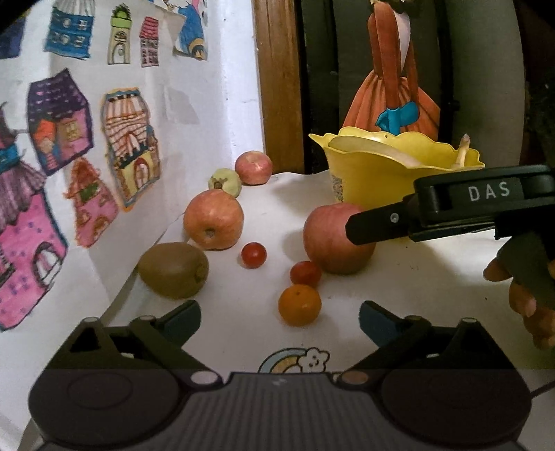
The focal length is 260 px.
Depth estimate for the small orange fruit at 299,304, please.
17.7 cm
How about the small orange fruit at 299,304, does it exceed 7 cm across? Answer yes or no.
No
what depth is the yellow scalloped bowl at
23.5 cm
